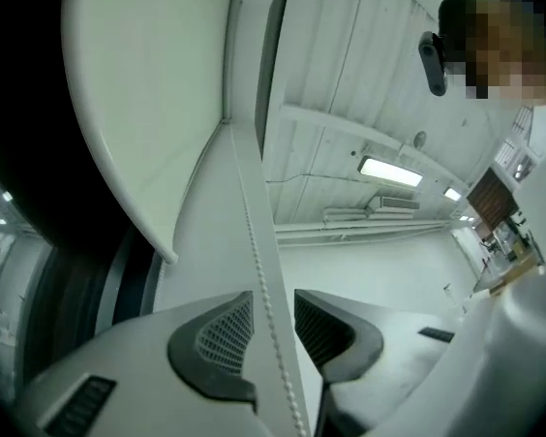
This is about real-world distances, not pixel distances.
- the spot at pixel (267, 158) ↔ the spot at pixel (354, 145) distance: 1.08 m.
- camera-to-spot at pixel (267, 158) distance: 1.27 m.
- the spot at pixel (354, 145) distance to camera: 1.49 m.
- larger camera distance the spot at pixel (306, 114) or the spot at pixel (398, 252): The spot at pixel (398, 252).
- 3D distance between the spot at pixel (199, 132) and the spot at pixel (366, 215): 2.59 m.
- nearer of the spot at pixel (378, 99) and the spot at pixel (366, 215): The spot at pixel (378, 99).
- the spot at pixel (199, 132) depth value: 0.43 m.
